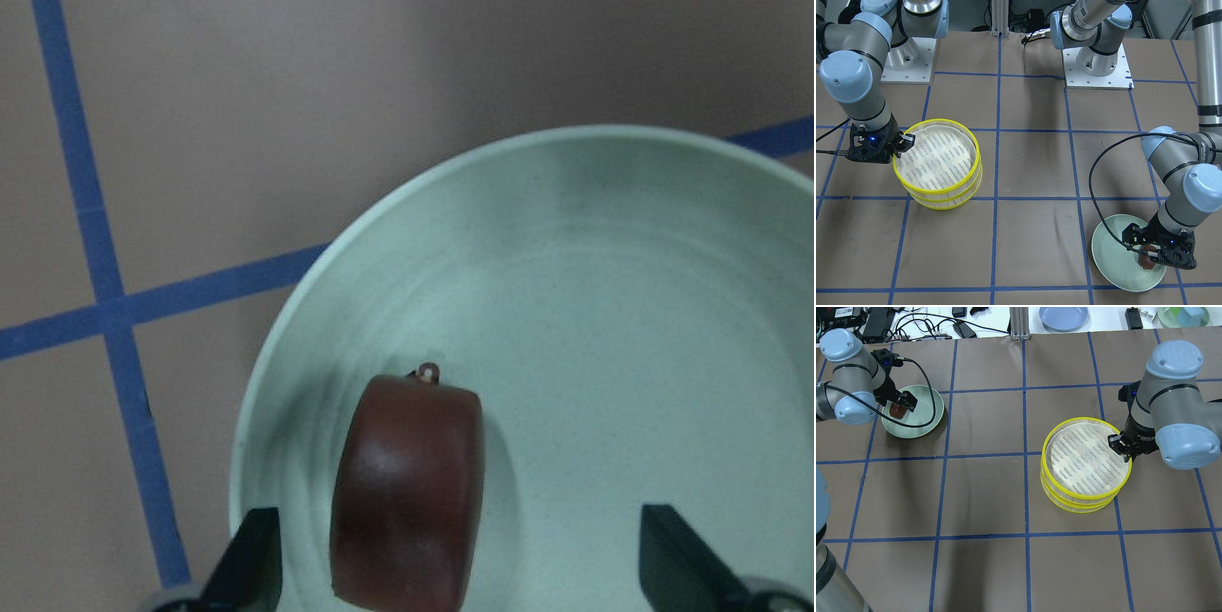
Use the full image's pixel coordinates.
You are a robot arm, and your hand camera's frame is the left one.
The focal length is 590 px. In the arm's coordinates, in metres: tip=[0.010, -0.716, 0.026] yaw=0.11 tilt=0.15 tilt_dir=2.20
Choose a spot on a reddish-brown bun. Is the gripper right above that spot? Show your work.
Reddish-brown bun: pixel (407, 491)
Spot straight below the gripper: (456, 519)
Error right in the picture ≈ -0.012 m
Error up in the picture ≈ 0.012 m
Picture right, in the arm's axes = (cos(yaw), sin(yaw)) = (cos(0.11), sin(0.11)) = (0.994, 0.110)
Picture up, in the arm's axes = (-sin(yaw), cos(yaw)) = (-0.110, 0.994)
Move = error right * picture right + error up * picture up = -0.012 * (0.994, 0.110) + 0.012 * (-0.110, 0.994) = (-0.013, 0.011) m
Goal = tip + move = (0.010, -0.716) + (-0.013, 0.011) = (-0.003, -0.705) m
Length of the move = sqrt((-0.013)^2 + 0.011^2) = 0.017 m
Lined up (within 0.02 m)? 0.017 < 0.02, so yes
